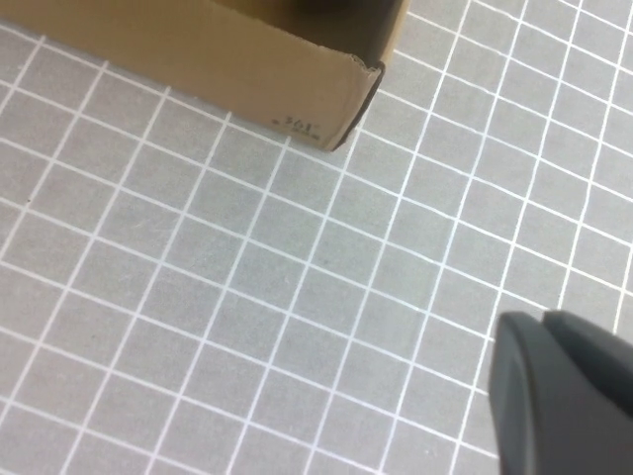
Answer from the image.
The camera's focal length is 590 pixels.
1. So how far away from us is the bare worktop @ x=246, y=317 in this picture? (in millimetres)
Around 416 millimetres.
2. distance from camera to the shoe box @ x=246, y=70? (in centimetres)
Around 38.4 centimetres.
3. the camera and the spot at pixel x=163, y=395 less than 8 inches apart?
No.
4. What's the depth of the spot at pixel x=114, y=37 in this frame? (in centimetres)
Around 40.6 centimetres.
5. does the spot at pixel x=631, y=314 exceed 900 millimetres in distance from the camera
No.
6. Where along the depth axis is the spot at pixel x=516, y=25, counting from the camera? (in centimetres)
Around 52.4 centimetres.
